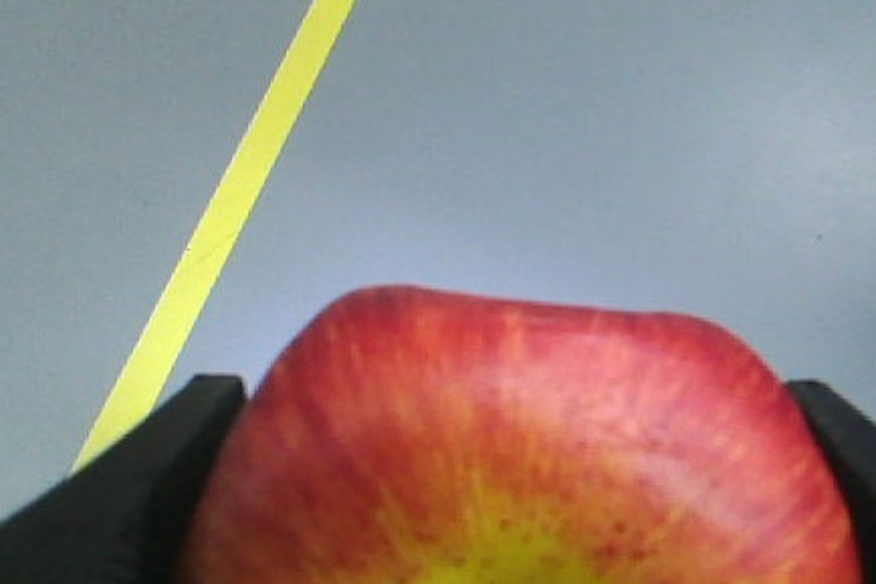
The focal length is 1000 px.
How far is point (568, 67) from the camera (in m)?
1.269
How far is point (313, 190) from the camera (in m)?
1.235
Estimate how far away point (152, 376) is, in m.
1.155
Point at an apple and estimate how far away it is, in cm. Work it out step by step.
Pixel: (479, 506)
Edge pixels: (200, 502), (842, 502)
Size in pixels = 842 − 200 = 642 px
Actual size ≈ 6.1 cm
Depth = focal length × actual size / size in pixels = 1000 × 6.1 / 642 = 9.5 cm
